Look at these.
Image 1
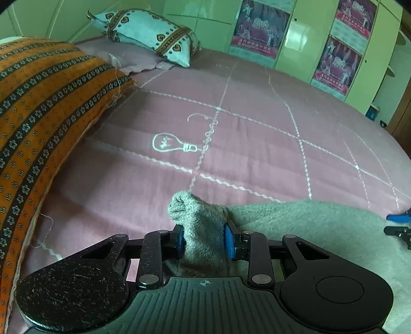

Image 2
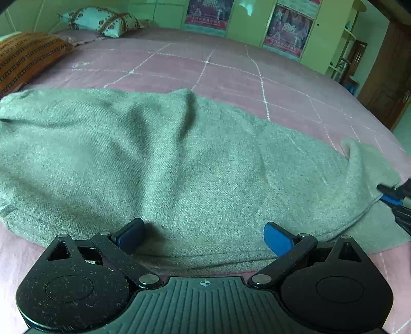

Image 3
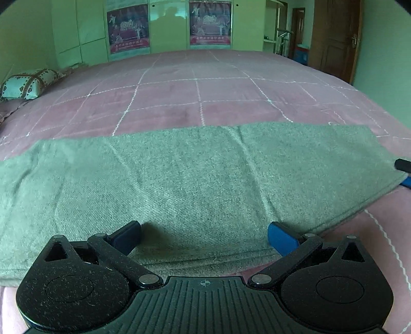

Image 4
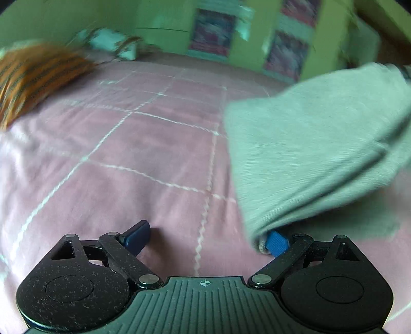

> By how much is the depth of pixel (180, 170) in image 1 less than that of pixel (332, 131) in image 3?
7.2 cm.
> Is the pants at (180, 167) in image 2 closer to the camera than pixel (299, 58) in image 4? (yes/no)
Yes.
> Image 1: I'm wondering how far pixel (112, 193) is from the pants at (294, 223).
17.4 cm.
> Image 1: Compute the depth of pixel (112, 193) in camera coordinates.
16.2 cm.
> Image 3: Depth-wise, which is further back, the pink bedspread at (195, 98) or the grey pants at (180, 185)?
The pink bedspread.
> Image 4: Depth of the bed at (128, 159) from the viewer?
20.8 cm.
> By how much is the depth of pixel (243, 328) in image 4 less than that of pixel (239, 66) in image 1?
62.6 cm.
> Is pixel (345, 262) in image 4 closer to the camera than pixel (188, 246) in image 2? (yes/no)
Yes.
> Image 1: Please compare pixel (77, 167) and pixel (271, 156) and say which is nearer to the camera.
Pixel (77, 167).
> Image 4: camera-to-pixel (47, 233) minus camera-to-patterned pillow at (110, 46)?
-53.0 cm.
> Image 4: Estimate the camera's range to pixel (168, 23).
137.3 cm.
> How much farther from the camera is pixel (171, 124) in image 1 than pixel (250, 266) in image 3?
12.4 cm.
